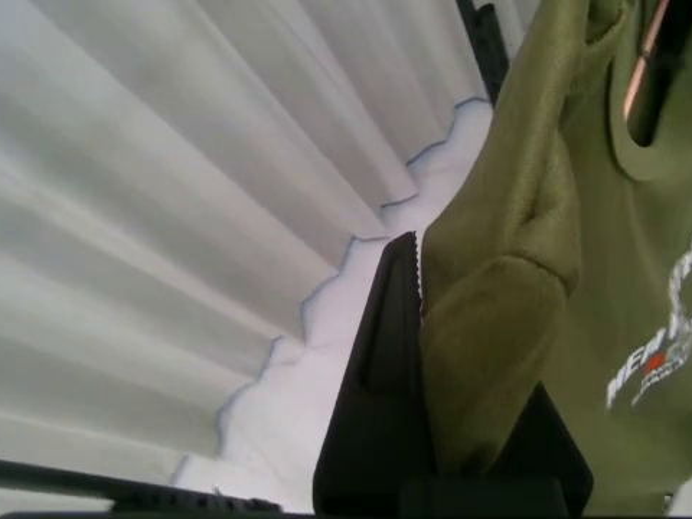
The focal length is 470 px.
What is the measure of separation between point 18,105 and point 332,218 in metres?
0.81

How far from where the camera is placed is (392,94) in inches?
54.36

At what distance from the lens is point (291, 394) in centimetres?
137.5

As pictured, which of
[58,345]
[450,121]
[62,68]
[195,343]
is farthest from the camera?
[450,121]

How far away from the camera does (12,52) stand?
32.25 inches

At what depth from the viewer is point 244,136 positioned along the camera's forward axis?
1144mm

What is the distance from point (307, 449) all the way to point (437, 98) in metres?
1.13

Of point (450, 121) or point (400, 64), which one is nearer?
point (400, 64)

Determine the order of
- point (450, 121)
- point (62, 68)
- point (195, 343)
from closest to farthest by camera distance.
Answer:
point (62, 68)
point (195, 343)
point (450, 121)

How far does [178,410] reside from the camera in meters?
1.34

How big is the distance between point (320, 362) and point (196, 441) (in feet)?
1.34

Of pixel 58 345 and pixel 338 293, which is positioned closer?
pixel 58 345

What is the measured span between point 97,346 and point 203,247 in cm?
33.7

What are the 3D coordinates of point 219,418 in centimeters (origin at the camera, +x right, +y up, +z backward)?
(-38.1, -48.4, -144.6)

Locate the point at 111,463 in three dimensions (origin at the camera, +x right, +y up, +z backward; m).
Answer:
(-0.605, -0.530, -1.249)

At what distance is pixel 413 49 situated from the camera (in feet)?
4.43

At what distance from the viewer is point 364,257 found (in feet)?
4.92

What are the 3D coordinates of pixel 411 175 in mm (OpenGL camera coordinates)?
(222, 284, -1573)

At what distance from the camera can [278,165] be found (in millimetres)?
1248

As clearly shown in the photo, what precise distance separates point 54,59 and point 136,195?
291 mm

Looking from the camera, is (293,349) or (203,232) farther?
(293,349)

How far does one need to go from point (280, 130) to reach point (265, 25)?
0.24 metres

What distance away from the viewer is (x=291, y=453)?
127.9cm
